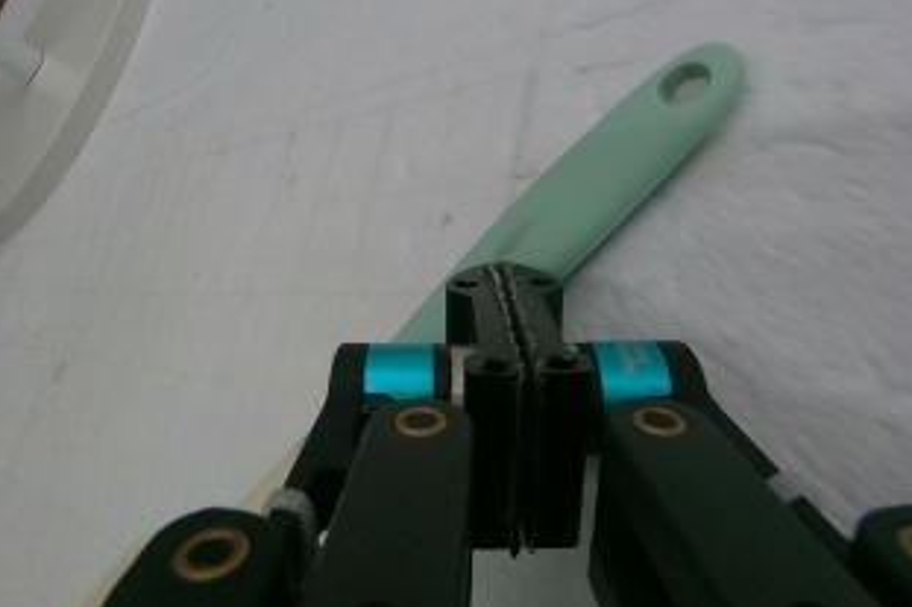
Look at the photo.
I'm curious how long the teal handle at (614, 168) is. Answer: It comes to about 4.8 cm.
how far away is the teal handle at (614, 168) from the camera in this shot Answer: 10.3 cm from the camera.
